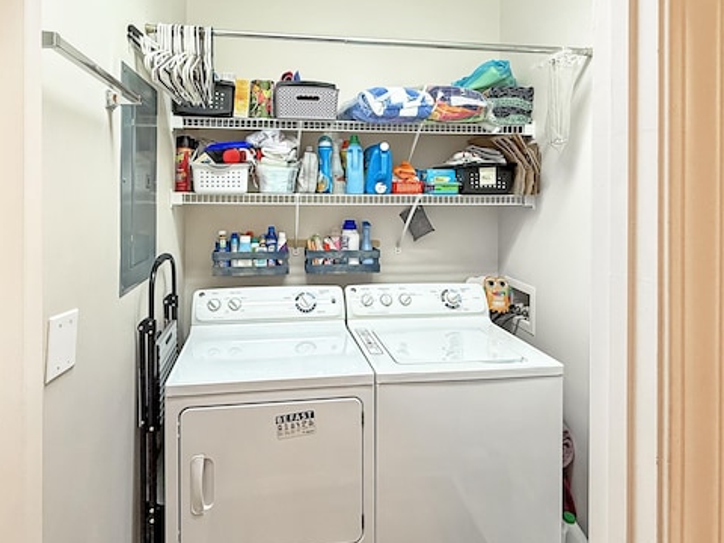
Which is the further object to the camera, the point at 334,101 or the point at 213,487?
the point at 334,101

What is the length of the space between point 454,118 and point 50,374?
1.90 meters

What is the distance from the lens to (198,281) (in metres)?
2.43

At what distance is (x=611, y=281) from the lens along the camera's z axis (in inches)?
26.8

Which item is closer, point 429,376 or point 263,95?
point 429,376

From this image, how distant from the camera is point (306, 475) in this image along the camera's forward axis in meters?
1.64

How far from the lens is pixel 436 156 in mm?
2636

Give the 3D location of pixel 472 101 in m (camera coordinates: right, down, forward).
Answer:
(0.51, -0.79, 2.22)

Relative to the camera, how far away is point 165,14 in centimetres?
192

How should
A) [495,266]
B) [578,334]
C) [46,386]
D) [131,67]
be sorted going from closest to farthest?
[46,386] → [131,67] → [578,334] → [495,266]

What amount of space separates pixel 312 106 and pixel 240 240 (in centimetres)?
74

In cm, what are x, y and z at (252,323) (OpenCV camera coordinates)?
(-52, 24, 221)

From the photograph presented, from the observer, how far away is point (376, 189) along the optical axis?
2308 mm

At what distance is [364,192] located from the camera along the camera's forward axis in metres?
2.32

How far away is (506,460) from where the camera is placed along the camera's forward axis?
5.88 feet

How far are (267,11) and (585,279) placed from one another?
2027mm

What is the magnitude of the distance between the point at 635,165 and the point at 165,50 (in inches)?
61.6

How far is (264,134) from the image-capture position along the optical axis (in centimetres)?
220

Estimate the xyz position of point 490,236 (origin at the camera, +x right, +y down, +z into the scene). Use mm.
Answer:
(726, -205, 2765)

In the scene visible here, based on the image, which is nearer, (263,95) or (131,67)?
(131,67)

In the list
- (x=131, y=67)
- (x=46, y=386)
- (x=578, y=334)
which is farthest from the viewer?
(x=578, y=334)

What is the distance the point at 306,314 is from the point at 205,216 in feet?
2.50

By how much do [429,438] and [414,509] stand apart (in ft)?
0.84
